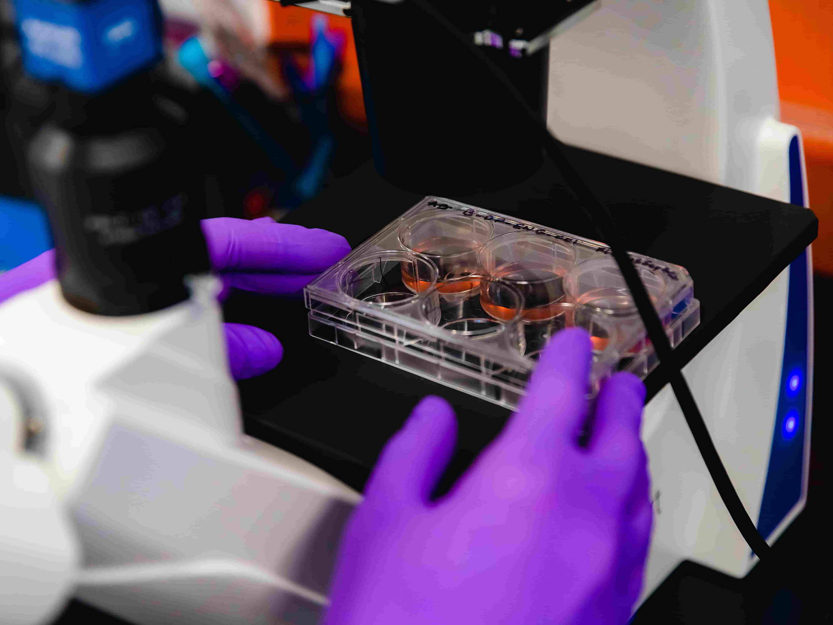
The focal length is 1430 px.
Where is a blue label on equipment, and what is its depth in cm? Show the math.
Pixel: (790, 386)
Endpoints: (767, 537), (796, 137)
Size in pixels = √((796 − 767)² + (537 − 137)²) = 401 px
Actual size ≈ 20.0 cm
Distance = focal length × actual size / size in pixels = 1430 × 20.0 / 401 = 71.3 cm
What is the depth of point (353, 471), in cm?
53.1
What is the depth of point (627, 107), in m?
0.660
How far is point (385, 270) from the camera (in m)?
0.605
